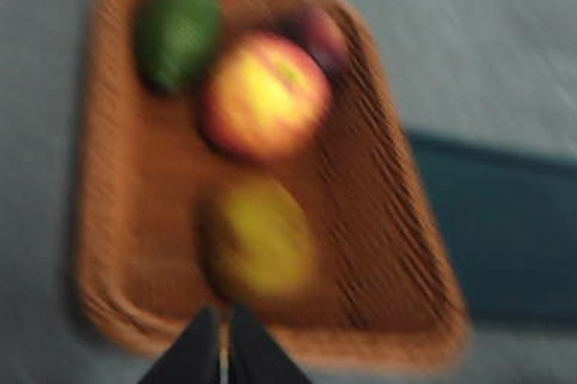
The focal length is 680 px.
I want to know the distance between the gripper fingertips and the flat dark rectangular plate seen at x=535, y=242. In centimetres, please. Format: JSON Answer: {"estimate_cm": 43.8}
Give the lateral move that would center the gripper on the green fruit. In centimetres, please. Format: JSON Positive means right. Answer: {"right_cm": -3.0}
Is the tool tip left of the yellow-brown fruit? Format: JSON Answer: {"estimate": true}
How far does the arm still need to advance before the fingertips are even with the green fruit? In centimetres, please. Format: JSON Answer: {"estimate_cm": 30.4}
The red-and-yellow apple is to the right of the end effector, true? Format: JSON Answer: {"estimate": true}
Forward gap along the gripper's axis between gripper tips and the yellow-brown fruit? In centimetres, please. Format: JSON Answer: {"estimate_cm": 19.9}
